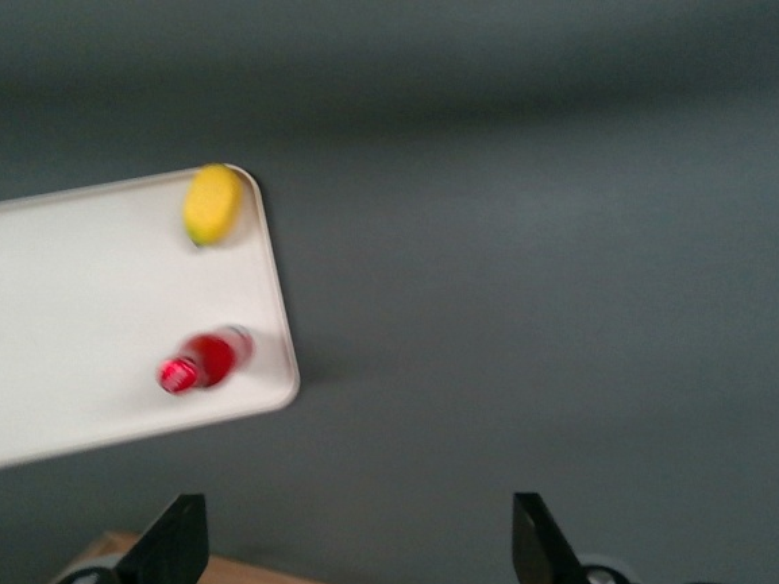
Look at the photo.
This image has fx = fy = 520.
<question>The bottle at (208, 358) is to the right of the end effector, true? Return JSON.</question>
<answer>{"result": false}</answer>
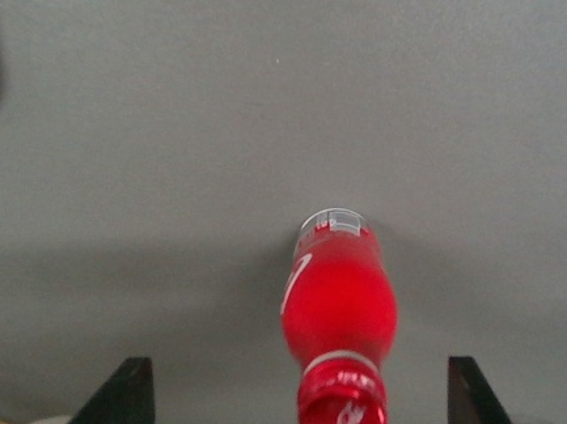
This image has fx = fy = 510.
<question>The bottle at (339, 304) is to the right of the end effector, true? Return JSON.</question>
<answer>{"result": true}</answer>
